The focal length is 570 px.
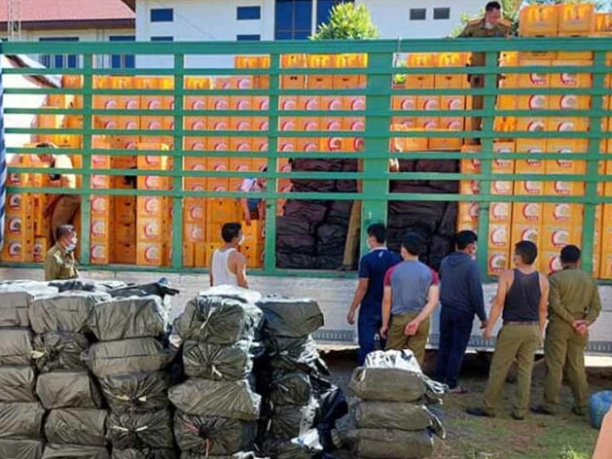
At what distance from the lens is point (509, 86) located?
5.73 metres

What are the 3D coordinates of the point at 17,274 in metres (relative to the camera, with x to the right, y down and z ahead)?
(-3.14, 0.49, 6.10)

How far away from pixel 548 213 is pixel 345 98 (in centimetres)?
229

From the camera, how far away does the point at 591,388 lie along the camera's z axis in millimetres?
6015

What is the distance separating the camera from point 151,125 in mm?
6265

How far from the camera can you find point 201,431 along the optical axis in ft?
12.1

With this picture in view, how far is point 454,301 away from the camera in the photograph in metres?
5.43

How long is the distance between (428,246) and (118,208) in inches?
137

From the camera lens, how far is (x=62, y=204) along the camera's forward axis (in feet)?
21.6

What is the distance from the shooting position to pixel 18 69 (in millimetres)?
5972

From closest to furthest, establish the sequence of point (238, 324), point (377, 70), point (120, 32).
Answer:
point (238, 324), point (377, 70), point (120, 32)

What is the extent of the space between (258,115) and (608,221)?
140 inches

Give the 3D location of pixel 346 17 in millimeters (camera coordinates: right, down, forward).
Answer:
(1264, -6644, 17898)

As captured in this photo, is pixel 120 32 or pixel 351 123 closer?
pixel 351 123

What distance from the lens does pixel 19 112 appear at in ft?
19.6

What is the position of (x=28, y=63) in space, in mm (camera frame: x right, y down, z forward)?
(-3140, -1878, 6314)

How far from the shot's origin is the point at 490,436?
15.8ft

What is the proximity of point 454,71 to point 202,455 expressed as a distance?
408cm

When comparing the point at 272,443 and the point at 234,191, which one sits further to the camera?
the point at 234,191

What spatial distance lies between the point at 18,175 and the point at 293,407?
4120 millimetres

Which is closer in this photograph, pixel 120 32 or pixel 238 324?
pixel 238 324

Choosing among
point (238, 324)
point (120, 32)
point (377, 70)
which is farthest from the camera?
point (120, 32)

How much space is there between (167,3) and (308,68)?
20459mm
